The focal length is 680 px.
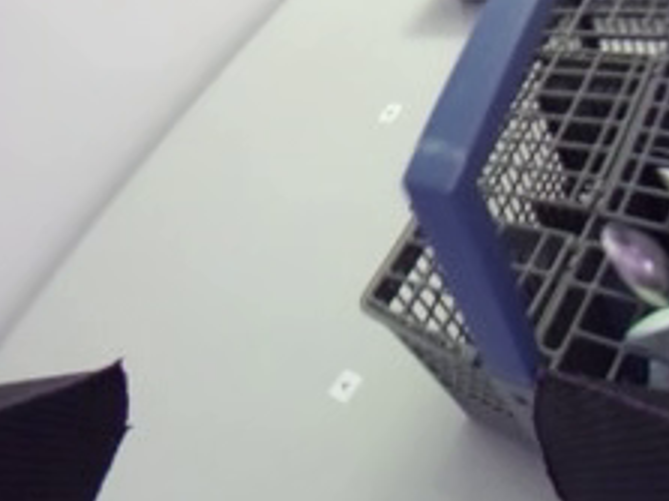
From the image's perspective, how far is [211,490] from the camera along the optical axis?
0.390 m

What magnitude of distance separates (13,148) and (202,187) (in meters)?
0.191

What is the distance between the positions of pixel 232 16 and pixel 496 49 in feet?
2.031

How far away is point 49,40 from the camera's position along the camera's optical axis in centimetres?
58.6

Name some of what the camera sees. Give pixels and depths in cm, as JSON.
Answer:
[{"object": "basket", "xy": [610, 112], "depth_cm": 26.1}]

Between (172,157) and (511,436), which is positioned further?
(172,157)

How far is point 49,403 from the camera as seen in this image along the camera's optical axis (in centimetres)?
8.1

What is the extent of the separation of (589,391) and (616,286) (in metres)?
0.142

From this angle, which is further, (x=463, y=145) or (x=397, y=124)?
(x=397, y=124)

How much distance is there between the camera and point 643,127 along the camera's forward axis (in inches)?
9.52

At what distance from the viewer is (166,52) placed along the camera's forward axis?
0.680 metres

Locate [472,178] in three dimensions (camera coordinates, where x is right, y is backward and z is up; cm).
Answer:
(3.3, -15.9, 1.7)

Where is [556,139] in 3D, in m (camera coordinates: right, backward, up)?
(0.091, -0.265, 0.045)

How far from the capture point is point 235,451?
40.2cm

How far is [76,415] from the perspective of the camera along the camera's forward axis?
0.287 ft

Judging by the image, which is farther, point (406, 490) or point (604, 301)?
point (406, 490)

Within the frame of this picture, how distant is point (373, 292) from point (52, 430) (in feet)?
0.623

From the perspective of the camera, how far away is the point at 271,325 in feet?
1.480
